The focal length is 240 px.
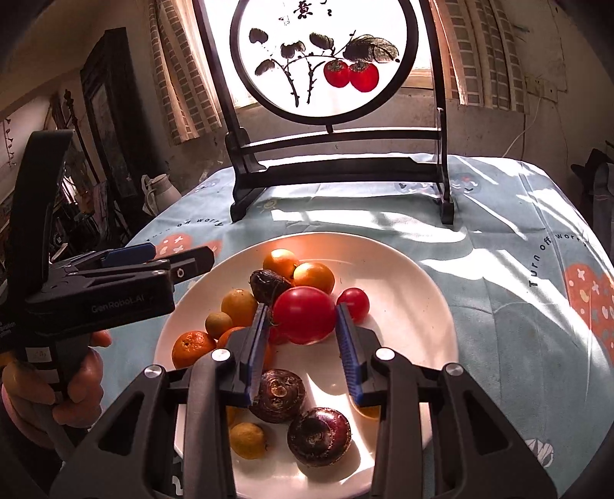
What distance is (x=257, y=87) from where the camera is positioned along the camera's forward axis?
33.0 cm

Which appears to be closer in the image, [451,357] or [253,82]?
[451,357]

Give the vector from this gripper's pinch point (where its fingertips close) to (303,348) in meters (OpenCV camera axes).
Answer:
(-0.001, 0.047, 0.060)

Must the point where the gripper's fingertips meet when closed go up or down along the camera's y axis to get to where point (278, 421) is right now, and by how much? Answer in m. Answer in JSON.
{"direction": "down", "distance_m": 0.079}

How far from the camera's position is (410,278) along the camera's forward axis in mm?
196

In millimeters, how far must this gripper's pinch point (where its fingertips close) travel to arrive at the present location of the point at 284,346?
83

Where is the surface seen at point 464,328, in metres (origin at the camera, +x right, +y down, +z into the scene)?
(0.140, 0.068, 0.163)

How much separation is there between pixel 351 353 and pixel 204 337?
145 mm

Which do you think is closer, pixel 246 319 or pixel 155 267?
pixel 155 267

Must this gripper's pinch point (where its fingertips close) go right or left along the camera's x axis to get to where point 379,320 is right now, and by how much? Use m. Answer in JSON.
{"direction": "right", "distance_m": 0.064}

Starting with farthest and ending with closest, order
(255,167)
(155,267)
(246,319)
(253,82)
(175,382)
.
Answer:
(255,167), (253,82), (246,319), (155,267), (175,382)

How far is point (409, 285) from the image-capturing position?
7.67 inches

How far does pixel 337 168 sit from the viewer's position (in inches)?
14.43

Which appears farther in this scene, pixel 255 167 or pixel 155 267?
pixel 255 167

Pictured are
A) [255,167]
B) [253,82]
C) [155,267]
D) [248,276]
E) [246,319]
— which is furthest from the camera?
[255,167]

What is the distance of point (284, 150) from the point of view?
3.369 feet

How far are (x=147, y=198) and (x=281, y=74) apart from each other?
825mm

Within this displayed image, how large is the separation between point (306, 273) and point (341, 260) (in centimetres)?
5.5

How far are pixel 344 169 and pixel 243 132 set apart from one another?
20.4 cm

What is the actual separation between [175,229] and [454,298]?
46.1 centimetres

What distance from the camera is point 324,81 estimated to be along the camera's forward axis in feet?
0.905

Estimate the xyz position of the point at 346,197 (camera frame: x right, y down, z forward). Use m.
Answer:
(0.068, -0.084, 0.369)

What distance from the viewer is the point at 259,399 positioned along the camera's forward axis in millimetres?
137

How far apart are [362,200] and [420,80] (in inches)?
28.39

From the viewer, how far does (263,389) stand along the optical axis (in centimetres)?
14.1

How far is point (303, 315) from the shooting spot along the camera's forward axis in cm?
10.6

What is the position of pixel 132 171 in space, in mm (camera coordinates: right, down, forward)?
(-1104, -511, 1166)
